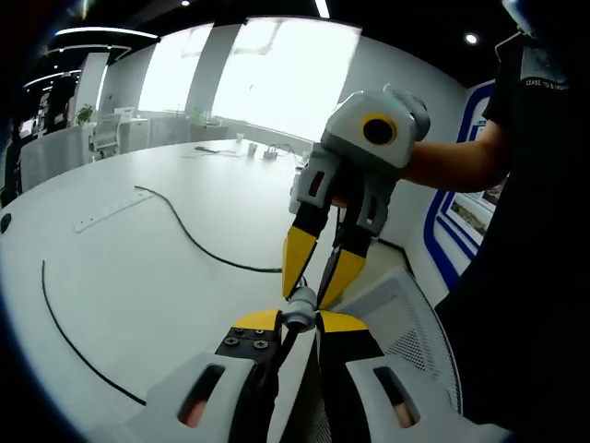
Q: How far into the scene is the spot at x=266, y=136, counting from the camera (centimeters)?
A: 249.5 centimeters
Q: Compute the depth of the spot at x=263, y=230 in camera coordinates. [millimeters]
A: 541 millimeters
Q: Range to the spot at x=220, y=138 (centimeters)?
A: 254.0 centimeters
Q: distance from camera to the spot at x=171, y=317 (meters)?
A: 0.233 meters
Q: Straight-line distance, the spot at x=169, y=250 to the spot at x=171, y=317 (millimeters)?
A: 165 millimeters
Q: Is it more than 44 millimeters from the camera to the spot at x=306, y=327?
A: yes
